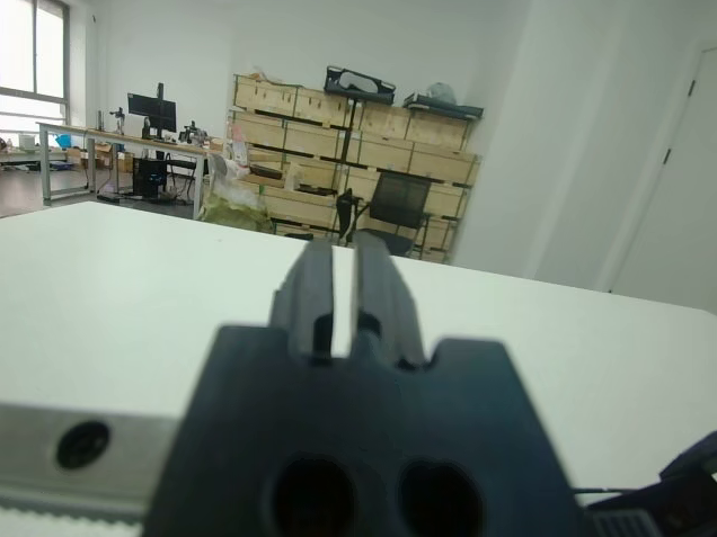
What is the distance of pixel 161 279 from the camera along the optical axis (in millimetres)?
387

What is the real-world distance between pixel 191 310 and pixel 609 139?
2.819 metres

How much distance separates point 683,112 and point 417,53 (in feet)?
6.614

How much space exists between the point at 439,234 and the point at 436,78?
4.728ft

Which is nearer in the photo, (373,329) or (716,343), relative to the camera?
(373,329)

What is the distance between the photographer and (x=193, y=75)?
3736 mm

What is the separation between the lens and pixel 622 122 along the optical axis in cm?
222.5

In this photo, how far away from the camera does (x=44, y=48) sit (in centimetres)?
365.4

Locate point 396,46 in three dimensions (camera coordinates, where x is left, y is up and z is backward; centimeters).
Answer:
(-34.0, 200.9, -303.1)

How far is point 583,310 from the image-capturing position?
0.603 metres

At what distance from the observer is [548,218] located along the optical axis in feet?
8.208

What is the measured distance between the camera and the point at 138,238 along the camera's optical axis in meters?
0.506

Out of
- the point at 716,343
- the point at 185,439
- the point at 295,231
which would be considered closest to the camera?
the point at 185,439

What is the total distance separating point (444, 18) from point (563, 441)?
3578mm

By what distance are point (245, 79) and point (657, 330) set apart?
329.0cm

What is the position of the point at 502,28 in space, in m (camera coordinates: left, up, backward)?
(-1.106, 1.851, -2.603)

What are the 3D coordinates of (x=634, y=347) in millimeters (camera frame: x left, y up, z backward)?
(-386, -111, -479)

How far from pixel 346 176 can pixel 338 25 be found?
1.336 meters

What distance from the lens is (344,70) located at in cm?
288.8

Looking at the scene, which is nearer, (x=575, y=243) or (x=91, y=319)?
(x=91, y=319)

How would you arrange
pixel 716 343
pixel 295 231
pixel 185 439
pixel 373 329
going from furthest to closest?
1. pixel 295 231
2. pixel 716 343
3. pixel 373 329
4. pixel 185 439

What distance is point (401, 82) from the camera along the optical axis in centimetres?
310.1

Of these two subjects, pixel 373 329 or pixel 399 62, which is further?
pixel 399 62
